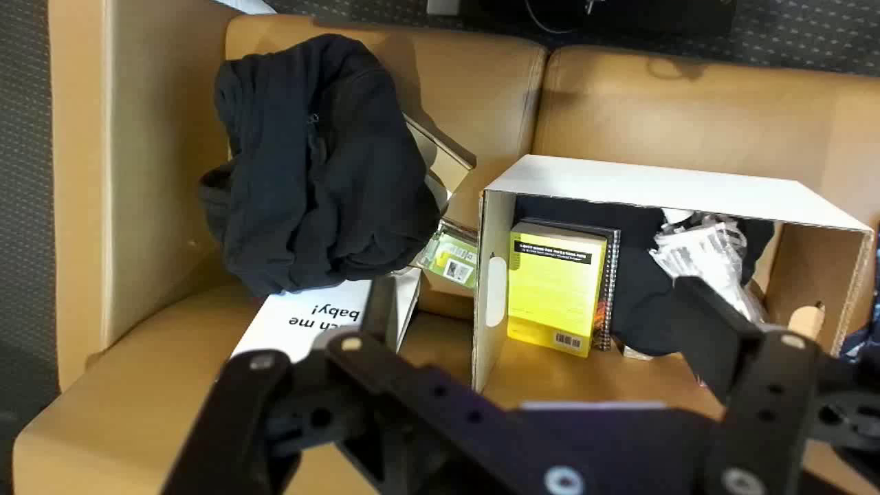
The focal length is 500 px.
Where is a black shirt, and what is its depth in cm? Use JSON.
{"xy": [316, 178], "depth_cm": 71.3}
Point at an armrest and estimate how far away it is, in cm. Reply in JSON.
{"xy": [166, 172], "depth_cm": 80.7}
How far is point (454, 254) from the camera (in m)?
0.856
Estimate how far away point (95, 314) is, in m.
0.752
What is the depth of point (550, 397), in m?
0.722
